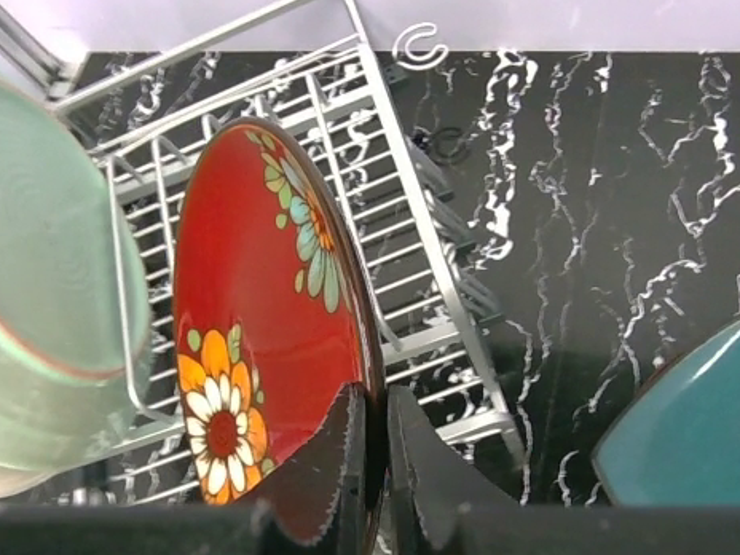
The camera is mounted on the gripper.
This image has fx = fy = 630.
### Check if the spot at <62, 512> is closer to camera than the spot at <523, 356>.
Yep.

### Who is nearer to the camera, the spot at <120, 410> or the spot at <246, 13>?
spot at <120, 410>

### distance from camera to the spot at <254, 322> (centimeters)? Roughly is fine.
22

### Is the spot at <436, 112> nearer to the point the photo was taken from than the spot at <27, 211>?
Nope.

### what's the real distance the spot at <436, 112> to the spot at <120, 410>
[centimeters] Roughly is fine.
41

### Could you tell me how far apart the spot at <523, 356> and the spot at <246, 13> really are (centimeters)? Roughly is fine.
44

